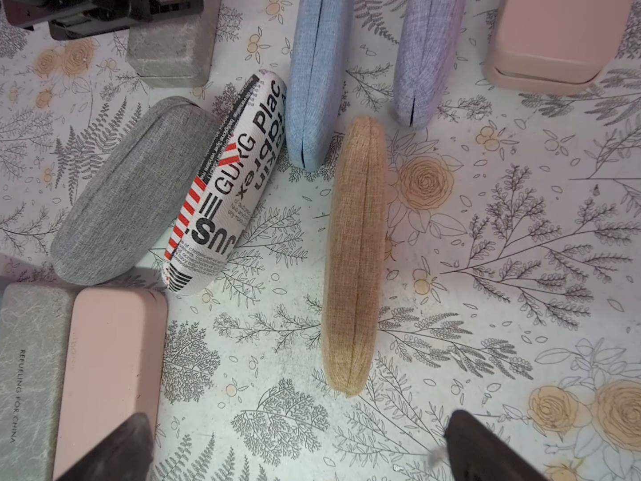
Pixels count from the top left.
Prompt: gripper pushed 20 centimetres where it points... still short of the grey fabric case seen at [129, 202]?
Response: no

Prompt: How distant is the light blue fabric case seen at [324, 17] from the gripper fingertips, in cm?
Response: 22.2 centimetres

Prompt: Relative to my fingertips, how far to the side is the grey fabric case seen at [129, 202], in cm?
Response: 12.7 centimetres to the left

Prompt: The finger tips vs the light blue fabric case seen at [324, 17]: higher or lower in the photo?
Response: lower

